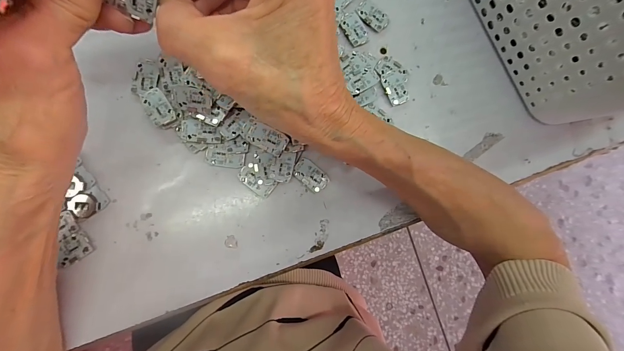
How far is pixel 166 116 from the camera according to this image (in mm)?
220

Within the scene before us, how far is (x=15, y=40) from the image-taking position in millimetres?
109

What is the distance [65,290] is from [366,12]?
0.321m

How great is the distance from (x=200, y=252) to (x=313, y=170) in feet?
0.360

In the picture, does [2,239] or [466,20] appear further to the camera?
[466,20]

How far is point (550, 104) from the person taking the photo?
0.251 metres

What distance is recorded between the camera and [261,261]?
0.235m

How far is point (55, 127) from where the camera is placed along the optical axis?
129 millimetres

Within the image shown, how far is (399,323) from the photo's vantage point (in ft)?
3.534

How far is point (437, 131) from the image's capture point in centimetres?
26.4

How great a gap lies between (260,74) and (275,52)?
0.037ft

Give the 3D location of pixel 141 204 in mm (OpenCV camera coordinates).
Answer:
(-132, 22, 225)

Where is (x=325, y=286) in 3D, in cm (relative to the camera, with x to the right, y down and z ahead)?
(1.8, 15.1, 39.7)

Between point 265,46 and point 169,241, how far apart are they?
173 mm

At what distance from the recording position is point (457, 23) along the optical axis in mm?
271

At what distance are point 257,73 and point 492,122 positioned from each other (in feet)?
0.785

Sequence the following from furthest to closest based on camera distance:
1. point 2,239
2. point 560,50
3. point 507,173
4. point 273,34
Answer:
point 507,173 → point 560,50 → point 2,239 → point 273,34

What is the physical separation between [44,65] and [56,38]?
13 millimetres

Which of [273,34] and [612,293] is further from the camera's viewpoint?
[612,293]

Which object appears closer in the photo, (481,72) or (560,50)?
(560,50)

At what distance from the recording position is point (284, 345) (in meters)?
0.323

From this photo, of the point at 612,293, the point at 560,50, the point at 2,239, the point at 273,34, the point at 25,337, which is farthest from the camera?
the point at 612,293

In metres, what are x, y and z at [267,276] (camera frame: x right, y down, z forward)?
(-0.036, 0.081, 0.234)
